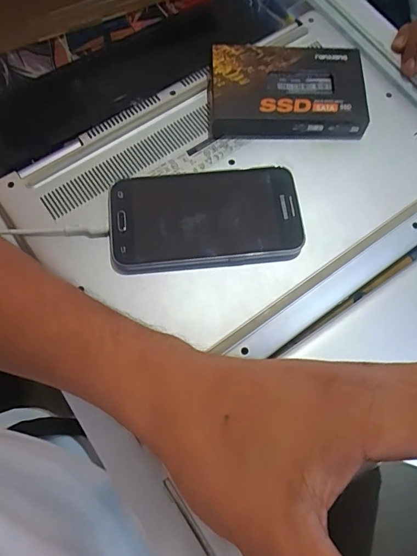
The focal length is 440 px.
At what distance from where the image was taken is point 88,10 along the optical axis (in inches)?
14.18

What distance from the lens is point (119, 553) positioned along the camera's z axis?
11.29 inches

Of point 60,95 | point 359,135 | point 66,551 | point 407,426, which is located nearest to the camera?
point 407,426

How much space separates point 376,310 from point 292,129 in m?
0.144

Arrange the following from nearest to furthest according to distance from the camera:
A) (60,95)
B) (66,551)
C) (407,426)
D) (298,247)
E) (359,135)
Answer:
(407,426) < (66,551) < (298,247) < (359,135) < (60,95)

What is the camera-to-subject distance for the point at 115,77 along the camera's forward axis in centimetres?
42.2

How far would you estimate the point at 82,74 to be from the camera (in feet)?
1.261

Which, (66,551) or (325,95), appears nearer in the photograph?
(66,551)

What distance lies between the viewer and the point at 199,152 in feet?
1.059

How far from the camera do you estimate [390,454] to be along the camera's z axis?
0.143m

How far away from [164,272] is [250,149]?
0.372ft

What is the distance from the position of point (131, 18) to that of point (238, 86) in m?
0.145

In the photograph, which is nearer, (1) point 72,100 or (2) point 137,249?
(2) point 137,249

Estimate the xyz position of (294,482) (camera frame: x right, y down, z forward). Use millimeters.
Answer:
(29, 69, 146)

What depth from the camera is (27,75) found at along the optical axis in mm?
355

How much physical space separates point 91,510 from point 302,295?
0.660 ft

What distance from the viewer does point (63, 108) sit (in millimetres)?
354

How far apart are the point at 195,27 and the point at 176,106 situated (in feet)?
0.494

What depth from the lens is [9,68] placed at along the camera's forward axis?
1.134ft

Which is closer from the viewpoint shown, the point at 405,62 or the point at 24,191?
the point at 24,191

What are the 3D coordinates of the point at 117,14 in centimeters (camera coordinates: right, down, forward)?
(-7.8, -22.7, 37.6)

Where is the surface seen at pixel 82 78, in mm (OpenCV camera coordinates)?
(-111, -176, 385)
